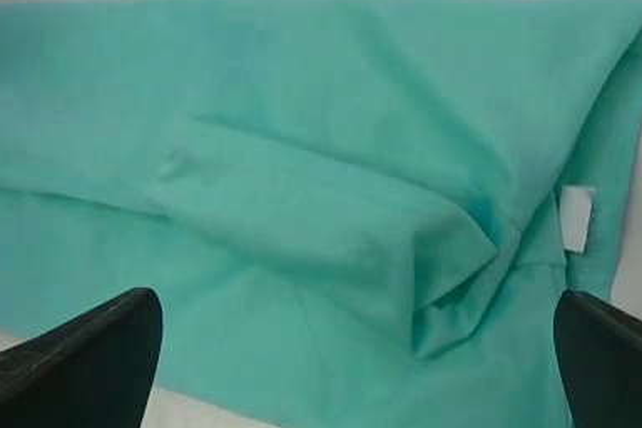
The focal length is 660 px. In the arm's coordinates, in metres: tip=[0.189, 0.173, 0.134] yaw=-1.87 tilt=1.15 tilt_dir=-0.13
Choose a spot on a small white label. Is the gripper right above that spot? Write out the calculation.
Small white label: pixel (574, 208)
Spot straight below the gripper: (457, 336)
Gap right in the picture ≈ 0.048 m
Gap up in the picture ≈ 0.049 m
Picture right, in the arm's axes = (cos(yaw), sin(yaw)) = (cos(-1.87), sin(-1.87)) = (-0.295, -0.956)
Picture up, in the arm's axes = (-sin(yaw), cos(yaw)) = (0.956, -0.295)
Move = gap right × picture right + gap up × picture up = 0.048 × (-0.295, -0.956) + 0.049 × (0.956, -0.295) = (0.033, -0.060) m
Goal = tip + move = (0.189, 0.173) + (0.033, -0.060) = (0.222, 0.113) m
Length of the move = √(0.033² + (-0.060)²) = 0.068 m
Lined up (within 0.02 m)? 0.068 ≥ 0.02, so no
